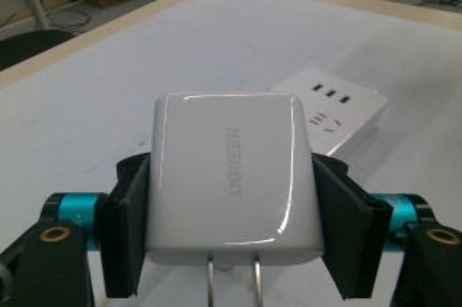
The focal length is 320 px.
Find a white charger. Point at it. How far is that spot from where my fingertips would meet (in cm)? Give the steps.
Where the fingertips would meet: at (226, 195), depth ≈ 11.4 cm
White charger: at (235, 214), depth ≈ 8.7 cm
Ahead = object depth - fingertip depth = 8.7 - 11.4 = -2.7 cm
Right of the fingertips ≈ 0.0 cm
Down from the fingertips ≈ 0.4 cm
Distance = sqrt(ahead^2 + right^2 + down^2) = sqrt((-2.7)^2 + 0.0^2 + 0.4^2) = 2.7 cm
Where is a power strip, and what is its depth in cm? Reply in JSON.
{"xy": [341, 105], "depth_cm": 27.5}
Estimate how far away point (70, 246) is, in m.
0.066
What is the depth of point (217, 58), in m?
0.398
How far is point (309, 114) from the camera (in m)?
0.268
